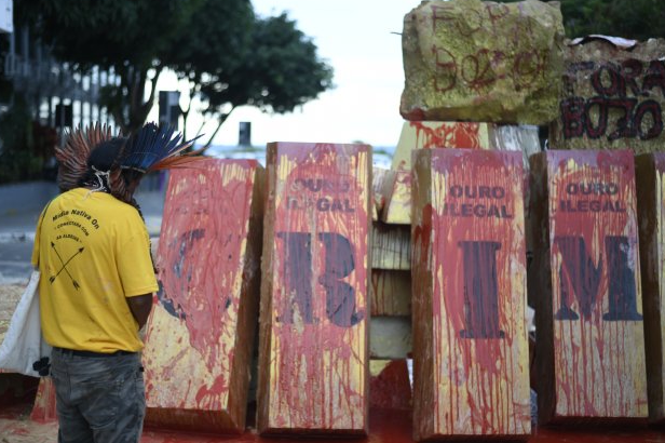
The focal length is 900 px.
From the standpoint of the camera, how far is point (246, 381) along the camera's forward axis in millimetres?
4772

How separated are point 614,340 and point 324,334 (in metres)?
1.58

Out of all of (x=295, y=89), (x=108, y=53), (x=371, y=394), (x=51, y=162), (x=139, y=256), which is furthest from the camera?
(x=295, y=89)

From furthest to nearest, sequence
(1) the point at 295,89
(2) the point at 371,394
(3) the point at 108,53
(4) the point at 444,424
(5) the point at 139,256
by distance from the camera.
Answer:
(1) the point at 295,89
(3) the point at 108,53
(2) the point at 371,394
(4) the point at 444,424
(5) the point at 139,256

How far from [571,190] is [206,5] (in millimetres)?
21696

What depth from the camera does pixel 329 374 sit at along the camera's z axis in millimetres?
4543

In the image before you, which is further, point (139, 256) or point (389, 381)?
point (389, 381)

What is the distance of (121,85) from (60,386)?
24123 mm

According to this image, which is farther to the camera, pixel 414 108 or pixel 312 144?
pixel 414 108

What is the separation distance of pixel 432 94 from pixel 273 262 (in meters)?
1.82

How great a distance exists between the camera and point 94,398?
10.4 feet

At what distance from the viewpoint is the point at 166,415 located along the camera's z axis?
14.9 feet

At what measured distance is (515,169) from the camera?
4837mm

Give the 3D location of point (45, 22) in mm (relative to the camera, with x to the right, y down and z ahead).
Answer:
(-5638, -3918, 17643)

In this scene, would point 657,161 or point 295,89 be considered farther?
point 295,89

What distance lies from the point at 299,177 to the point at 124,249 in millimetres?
1836

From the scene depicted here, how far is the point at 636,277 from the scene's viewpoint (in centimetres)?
493

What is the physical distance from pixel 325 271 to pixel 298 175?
1.81 feet

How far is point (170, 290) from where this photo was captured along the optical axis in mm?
4737

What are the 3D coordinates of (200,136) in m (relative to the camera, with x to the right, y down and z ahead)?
(-0.55, -0.36, 3.76)

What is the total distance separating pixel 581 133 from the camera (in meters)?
6.11

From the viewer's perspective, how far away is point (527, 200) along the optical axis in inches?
208

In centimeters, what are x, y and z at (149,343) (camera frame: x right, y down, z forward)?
(-95, 63, 464)
